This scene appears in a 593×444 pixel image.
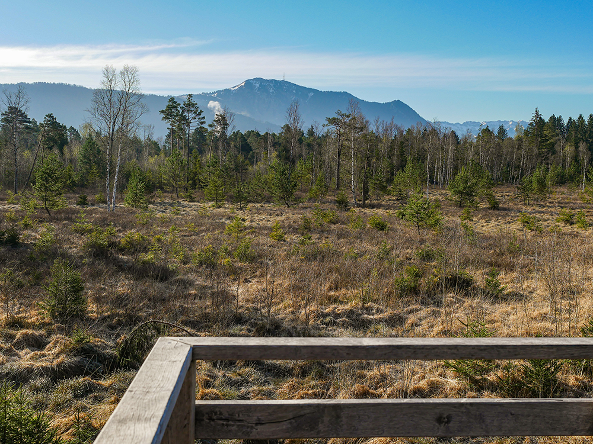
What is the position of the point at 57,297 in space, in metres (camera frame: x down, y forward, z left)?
(1.22, 5.77, 3.84)

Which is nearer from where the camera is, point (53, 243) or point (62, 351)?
point (62, 351)

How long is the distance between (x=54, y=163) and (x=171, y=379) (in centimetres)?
2038

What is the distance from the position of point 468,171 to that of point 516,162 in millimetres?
33419

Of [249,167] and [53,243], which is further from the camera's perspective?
[249,167]

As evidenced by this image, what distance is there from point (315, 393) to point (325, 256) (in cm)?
617

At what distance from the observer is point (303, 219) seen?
16.2 metres

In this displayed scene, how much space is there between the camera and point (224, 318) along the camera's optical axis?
6.09 m

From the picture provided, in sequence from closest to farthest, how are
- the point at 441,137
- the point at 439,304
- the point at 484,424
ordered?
the point at 484,424
the point at 439,304
the point at 441,137

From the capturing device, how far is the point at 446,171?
5203 centimetres

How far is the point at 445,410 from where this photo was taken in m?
1.70

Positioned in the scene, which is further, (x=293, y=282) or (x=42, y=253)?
(x=42, y=253)

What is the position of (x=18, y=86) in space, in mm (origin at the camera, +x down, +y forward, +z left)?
(-12208, 32156, 24922)

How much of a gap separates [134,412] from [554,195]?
44970mm

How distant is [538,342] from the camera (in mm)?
1722

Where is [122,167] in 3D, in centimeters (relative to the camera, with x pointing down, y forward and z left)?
(-562, 3712, 1803)

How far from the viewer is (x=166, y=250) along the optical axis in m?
10.9

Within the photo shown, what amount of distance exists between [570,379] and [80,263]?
996 centimetres

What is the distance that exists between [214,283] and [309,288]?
7.07 feet

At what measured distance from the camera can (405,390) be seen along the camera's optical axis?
397cm

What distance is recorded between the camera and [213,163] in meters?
32.3

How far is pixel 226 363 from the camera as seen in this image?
4.78 m

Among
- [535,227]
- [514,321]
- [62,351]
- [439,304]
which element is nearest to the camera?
[62,351]
